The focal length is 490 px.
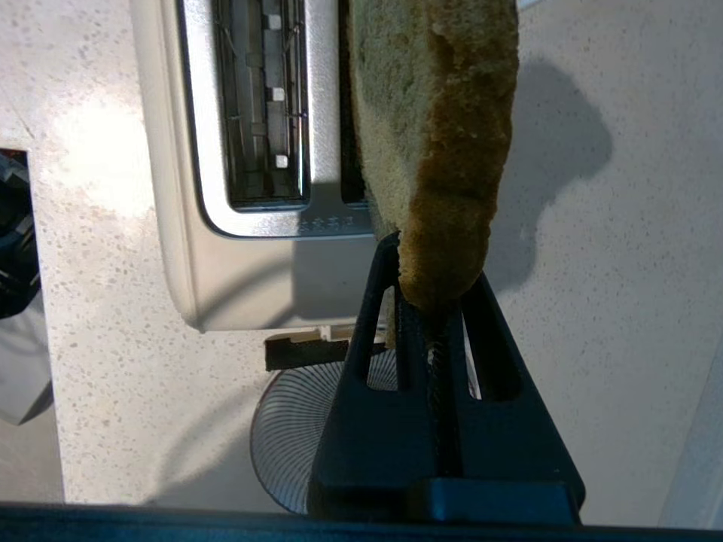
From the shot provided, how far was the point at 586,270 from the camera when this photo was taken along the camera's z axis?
16.43 inches

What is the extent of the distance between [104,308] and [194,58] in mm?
239

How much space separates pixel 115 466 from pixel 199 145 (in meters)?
0.320

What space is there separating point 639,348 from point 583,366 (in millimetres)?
62

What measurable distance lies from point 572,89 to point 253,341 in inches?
12.25

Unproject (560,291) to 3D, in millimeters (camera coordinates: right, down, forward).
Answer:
(174, 18, 418)

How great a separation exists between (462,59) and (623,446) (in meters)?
0.546

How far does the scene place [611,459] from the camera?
0.495 metres

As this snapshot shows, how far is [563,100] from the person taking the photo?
366 mm

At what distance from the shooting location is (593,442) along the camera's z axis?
1.582 feet

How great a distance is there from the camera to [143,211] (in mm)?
328

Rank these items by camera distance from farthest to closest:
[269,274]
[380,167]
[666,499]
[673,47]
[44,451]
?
[44,451]
[666,499]
[673,47]
[269,274]
[380,167]

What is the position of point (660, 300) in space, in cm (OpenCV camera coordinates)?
(28.2, 2.8, 44.5)

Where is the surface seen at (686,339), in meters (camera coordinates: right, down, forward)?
(0.322, 0.068, 0.467)

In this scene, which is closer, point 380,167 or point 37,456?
point 380,167

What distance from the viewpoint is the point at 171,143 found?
0.169m

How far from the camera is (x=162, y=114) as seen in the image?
6.57 inches

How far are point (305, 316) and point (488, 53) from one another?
15.1cm

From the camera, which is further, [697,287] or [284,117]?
[697,287]

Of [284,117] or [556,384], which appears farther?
[556,384]

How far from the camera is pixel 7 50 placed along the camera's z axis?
0.937ft

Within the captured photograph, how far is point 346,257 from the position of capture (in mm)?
192

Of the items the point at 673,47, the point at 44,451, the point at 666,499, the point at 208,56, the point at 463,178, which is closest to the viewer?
the point at 463,178
